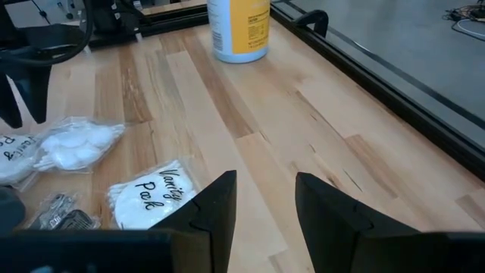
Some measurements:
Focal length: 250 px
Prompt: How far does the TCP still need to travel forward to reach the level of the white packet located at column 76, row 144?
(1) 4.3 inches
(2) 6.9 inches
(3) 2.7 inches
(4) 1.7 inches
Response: 2

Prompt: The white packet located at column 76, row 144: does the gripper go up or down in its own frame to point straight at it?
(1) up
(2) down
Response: 2

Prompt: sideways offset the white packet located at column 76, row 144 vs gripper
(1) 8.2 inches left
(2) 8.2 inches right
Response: 1

